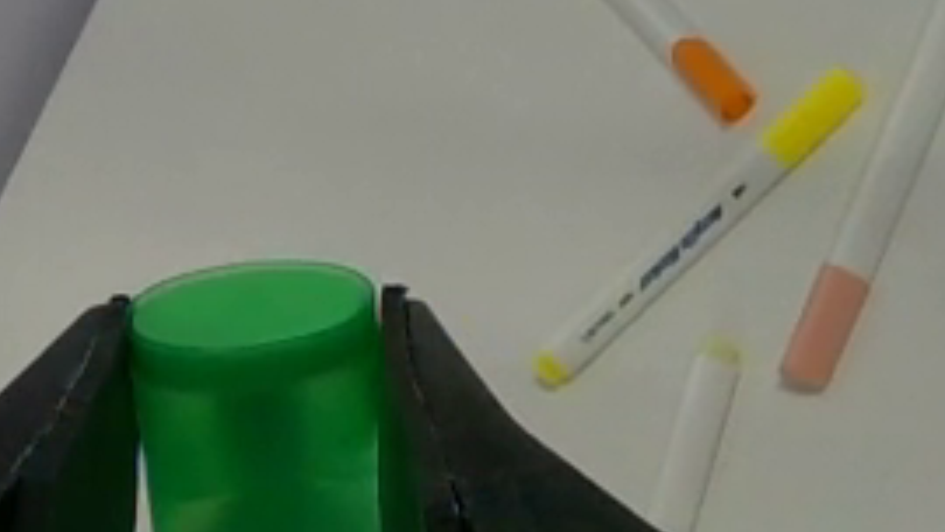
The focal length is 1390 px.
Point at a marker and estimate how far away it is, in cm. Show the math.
Position in the image: (803, 127)
Edge pixels: (539, 376), (854, 78)
Size in pixels = √((854 − 539)² + (376 − 78)²) = 434 px
Physical size ≈ 12.1 cm
Distance from the camera = focal length × physical size / size in pixels = 1390 × 12.1 / 434 = 38.8 cm
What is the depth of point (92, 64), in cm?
68.5
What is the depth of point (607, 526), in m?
0.087
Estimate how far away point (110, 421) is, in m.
0.121
